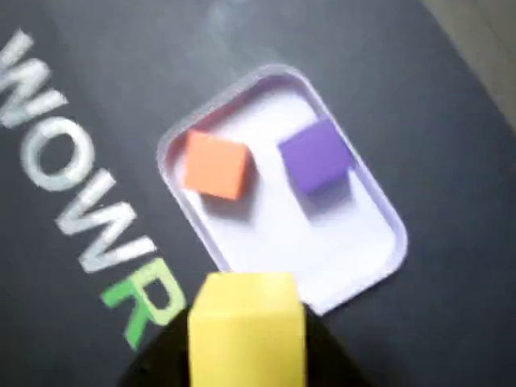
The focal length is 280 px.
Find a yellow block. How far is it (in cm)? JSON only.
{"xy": [246, 318], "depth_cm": 7.6}
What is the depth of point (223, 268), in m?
0.132
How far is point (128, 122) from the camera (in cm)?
14.2
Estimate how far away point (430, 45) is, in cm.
13.0
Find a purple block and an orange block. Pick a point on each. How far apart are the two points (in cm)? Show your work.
Purple block: pixel (317, 154), depth ≈ 10.9 cm
Orange block: pixel (215, 166), depth ≈ 11.5 cm
Difference across the image ≈ 4.1 cm
Depth difference = 11.5 - 10.9 = 0.6 cm
Distance = √(difference across the image² + depth difference²) = √(4.1² + 0.6²) = 4.1 cm
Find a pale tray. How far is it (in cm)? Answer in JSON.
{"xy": [322, 242], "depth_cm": 13.5}
